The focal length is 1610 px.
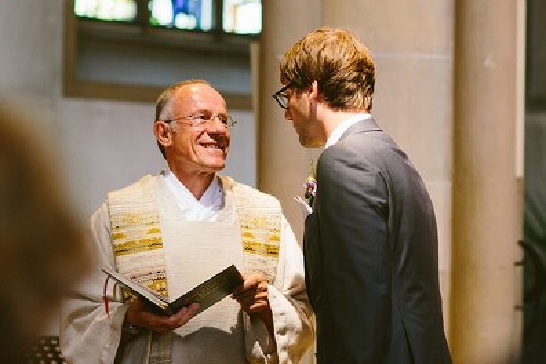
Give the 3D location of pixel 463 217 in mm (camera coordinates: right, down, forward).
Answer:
(923, 170, 7783)

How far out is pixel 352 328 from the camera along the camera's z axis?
167 inches

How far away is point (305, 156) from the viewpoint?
22.1 ft

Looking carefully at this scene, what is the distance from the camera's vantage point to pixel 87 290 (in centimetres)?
521

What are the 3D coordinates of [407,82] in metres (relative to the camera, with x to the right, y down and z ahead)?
(0.56, -0.42, 6.73)

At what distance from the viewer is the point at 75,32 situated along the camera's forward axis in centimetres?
1272

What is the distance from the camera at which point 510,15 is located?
775cm

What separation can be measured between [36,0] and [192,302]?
7.60 metres

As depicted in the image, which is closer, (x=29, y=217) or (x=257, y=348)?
(x=29, y=217)

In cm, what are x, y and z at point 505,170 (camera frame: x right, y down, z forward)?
(111, -6, 771)

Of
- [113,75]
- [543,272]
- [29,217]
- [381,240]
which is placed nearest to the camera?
[29,217]

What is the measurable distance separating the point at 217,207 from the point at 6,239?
13.3 ft

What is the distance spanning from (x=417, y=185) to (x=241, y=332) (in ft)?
3.57

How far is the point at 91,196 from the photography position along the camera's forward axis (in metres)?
12.3

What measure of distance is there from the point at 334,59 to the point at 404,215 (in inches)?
19.5

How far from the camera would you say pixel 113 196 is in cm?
547

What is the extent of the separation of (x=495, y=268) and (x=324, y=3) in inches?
68.7

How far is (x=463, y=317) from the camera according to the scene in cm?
777

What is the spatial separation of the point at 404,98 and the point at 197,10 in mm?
7647

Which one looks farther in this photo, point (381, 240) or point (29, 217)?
point (381, 240)

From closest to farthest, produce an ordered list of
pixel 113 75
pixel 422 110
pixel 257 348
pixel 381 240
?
1. pixel 381 240
2. pixel 257 348
3. pixel 422 110
4. pixel 113 75

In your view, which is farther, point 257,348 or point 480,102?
point 480,102

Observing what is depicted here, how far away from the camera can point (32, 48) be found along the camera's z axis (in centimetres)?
1215
